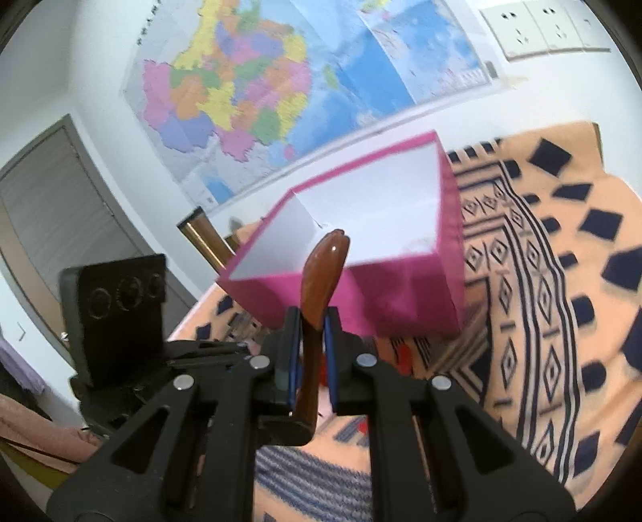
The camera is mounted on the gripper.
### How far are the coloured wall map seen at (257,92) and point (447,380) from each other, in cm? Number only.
52.8

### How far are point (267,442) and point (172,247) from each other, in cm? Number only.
139.1

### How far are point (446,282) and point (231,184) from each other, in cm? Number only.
61.9

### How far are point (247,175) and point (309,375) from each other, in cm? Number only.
56.7

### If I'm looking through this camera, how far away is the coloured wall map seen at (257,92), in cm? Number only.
41.5

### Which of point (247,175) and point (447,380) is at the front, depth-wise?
point (447,380)

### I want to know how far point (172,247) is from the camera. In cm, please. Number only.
124.3

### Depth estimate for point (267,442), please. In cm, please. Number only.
8.8

